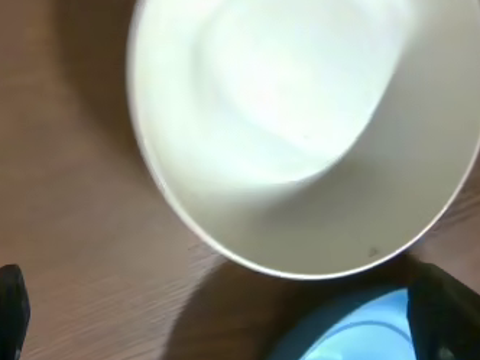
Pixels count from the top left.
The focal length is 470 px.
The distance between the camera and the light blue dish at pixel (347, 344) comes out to 11.7 inches.
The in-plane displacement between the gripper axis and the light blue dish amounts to 3.5 inches to the right and 7.2 inches down.
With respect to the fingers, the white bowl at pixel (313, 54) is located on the right.
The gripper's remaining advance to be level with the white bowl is 7.9 inches.
